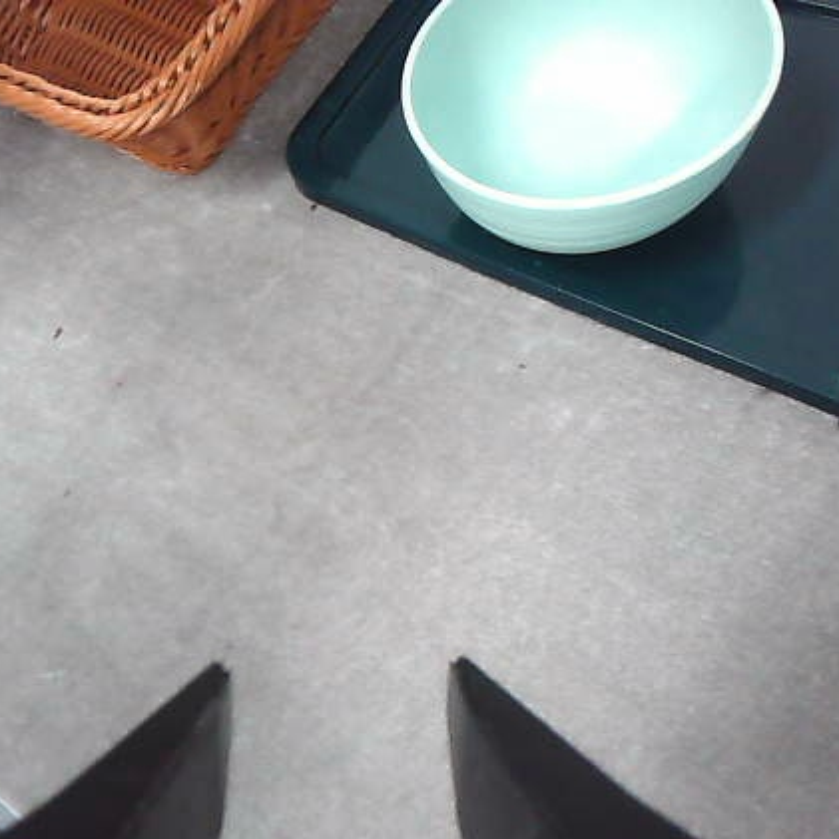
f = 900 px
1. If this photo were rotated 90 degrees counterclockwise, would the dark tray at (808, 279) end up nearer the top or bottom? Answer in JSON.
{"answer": "top"}
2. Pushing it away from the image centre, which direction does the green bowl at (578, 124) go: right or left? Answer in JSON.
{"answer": "right"}
